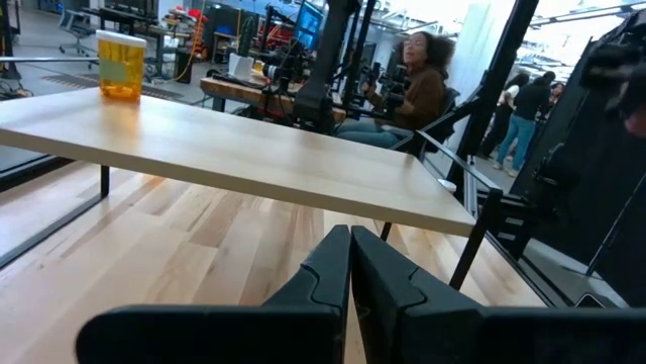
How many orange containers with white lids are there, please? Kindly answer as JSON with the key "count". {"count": 1}
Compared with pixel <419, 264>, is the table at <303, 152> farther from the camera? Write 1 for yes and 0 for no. 0
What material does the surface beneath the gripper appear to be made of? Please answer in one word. Wood
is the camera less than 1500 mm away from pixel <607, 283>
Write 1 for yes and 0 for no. 0
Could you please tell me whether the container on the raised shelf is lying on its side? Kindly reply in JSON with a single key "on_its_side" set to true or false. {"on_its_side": false}
